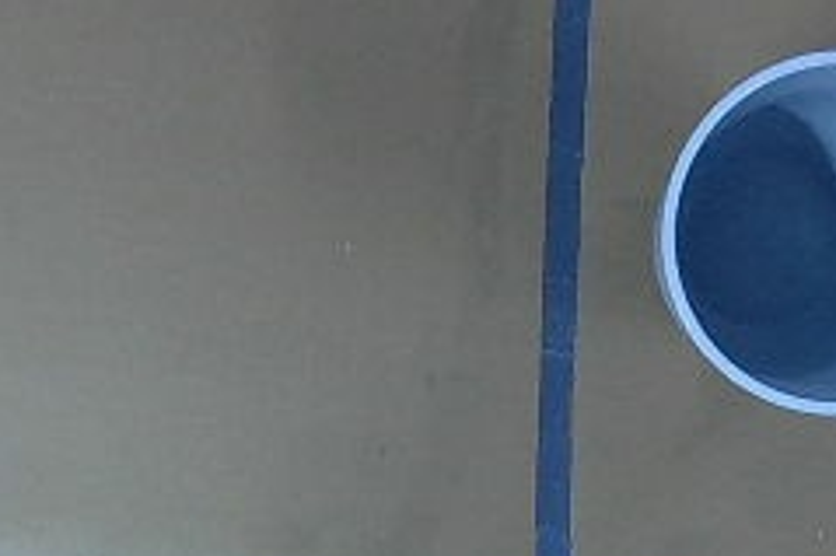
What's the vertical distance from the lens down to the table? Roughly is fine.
It's 461 mm up.

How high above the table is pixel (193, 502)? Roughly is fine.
Its height is 0 mm.

